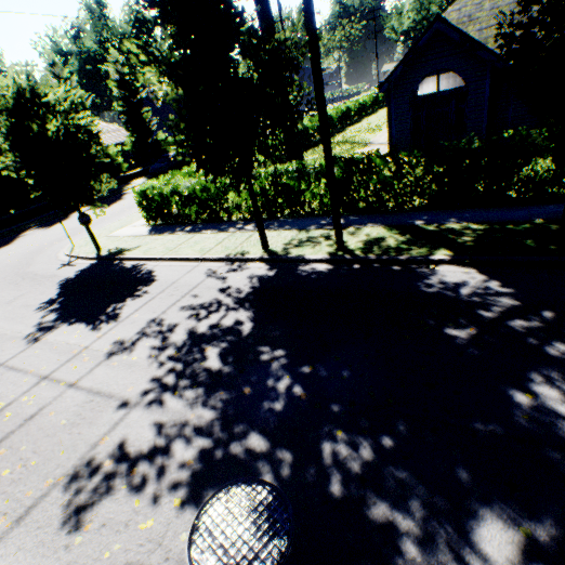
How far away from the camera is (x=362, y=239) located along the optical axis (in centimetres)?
955

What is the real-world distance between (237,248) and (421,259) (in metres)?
5.58

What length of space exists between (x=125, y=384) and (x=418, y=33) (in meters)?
82.4

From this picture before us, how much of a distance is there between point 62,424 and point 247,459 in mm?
3449

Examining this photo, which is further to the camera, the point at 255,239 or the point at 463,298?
the point at 255,239

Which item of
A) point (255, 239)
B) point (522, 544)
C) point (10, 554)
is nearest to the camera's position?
point (522, 544)

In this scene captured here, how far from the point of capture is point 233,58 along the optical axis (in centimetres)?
845

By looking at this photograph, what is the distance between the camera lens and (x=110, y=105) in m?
78.6

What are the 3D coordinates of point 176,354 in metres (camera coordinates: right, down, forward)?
(-2.07, 1.43, 6.71)

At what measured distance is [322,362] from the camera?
565 centimetres

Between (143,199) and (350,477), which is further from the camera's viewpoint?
(143,199)

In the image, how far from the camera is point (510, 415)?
13.5 feet

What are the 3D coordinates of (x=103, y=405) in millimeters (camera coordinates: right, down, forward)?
(-3071, 2117, 5808)

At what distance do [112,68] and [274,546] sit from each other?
41167mm

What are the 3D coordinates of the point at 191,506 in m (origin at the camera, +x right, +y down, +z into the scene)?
(-1.07, 2.61, 3.88)

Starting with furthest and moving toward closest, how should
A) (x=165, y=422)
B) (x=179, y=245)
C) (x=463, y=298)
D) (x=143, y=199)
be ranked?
(x=143, y=199)
(x=179, y=245)
(x=463, y=298)
(x=165, y=422)

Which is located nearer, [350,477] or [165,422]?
[350,477]

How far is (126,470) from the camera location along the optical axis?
4519mm

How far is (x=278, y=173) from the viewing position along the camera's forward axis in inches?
507

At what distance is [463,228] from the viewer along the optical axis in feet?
28.9

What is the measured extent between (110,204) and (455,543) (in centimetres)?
2711

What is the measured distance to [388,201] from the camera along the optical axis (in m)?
10.8

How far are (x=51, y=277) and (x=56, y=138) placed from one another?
191 inches
